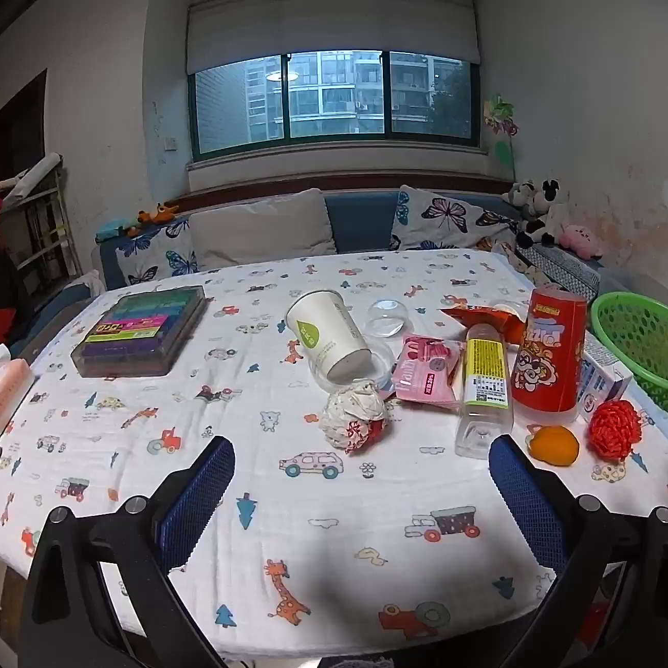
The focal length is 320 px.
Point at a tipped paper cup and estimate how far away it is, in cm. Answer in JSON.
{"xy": [327, 336], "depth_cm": 31.2}
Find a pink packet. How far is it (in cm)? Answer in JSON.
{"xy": [427, 369], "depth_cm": 30.7}
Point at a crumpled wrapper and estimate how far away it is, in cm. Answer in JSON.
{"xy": [354, 413], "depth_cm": 24.3}
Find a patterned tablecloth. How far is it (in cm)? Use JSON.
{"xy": [310, 514], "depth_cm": 21.8}
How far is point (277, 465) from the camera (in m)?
0.26
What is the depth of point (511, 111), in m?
1.11
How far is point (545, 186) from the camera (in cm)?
114.7
